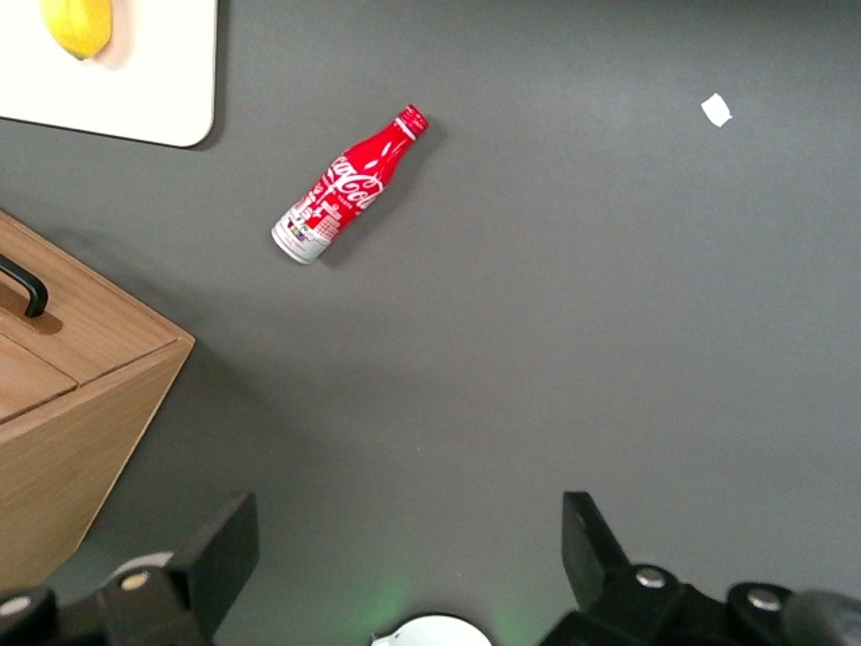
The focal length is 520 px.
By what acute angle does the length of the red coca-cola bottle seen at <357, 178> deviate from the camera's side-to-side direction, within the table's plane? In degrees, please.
43°
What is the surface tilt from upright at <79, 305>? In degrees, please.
0°
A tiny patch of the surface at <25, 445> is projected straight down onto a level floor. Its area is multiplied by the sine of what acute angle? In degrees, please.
3°
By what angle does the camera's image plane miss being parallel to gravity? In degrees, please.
75°
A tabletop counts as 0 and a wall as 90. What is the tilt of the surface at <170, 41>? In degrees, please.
1°
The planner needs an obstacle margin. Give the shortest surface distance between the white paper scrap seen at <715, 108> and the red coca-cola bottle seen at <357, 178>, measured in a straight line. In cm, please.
26.6 cm
